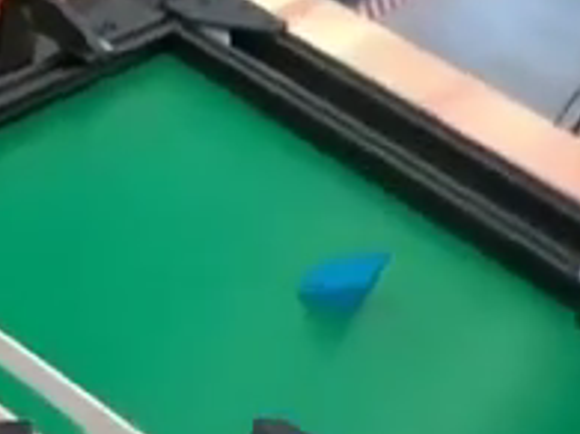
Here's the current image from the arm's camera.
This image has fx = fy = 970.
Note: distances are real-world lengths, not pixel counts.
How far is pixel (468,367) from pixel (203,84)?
About 24.3 centimetres apart.
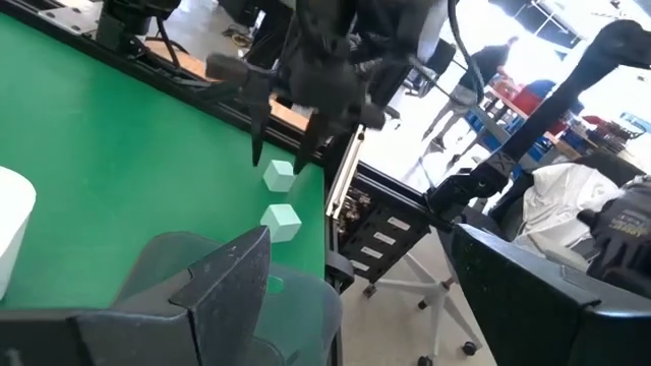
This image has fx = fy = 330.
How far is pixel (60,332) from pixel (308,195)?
About 43.5 centimetres apart.
